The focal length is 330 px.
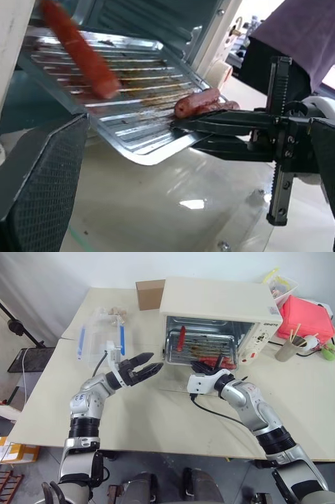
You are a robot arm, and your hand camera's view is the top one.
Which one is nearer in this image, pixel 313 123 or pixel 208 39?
pixel 313 123

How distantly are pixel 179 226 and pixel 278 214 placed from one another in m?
0.072

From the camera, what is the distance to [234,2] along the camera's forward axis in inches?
15.44

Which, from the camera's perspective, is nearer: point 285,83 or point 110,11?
point 285,83

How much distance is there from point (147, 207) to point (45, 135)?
180mm

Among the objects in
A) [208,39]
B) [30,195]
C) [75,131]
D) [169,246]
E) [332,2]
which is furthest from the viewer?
[332,2]

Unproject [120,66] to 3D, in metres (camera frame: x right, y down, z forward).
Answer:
(-0.043, -0.056, 0.304)

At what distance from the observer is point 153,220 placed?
239mm

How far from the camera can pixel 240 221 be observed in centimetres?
28.5

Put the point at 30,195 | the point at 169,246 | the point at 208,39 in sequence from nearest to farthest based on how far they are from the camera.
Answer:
the point at 30,195 → the point at 169,246 → the point at 208,39

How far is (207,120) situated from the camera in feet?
0.772

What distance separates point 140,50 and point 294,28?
28.26 inches

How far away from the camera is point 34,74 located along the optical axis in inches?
7.55

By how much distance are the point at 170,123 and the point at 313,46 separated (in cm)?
82.3

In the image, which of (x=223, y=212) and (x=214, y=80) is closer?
(x=223, y=212)

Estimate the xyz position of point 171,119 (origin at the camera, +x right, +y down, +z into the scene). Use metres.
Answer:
(0.003, -0.006, 0.256)

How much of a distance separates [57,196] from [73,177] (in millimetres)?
12

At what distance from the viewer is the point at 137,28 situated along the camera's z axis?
44.4cm

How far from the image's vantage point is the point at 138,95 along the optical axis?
0.876 feet

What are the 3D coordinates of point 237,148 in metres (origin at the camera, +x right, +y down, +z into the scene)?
(0.051, 0.016, 0.237)

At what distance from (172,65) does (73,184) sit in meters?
0.296

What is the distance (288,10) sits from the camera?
0.935 metres

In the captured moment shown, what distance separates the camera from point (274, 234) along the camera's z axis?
0.291 meters
